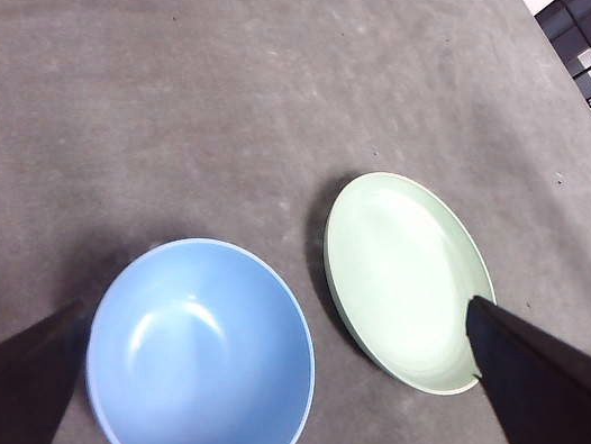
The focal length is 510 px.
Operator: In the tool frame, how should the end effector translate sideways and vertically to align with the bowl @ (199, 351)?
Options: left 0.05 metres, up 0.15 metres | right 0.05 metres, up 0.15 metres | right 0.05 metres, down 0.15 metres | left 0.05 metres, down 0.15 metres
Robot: left 0.05 metres, down 0.15 metres
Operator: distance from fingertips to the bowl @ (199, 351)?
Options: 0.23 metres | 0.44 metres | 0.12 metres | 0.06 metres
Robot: 0.23 metres
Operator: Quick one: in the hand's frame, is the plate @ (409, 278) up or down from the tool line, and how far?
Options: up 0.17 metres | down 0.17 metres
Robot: down 0.17 metres
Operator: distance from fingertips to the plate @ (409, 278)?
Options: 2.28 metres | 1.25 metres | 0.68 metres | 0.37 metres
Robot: 0.37 metres
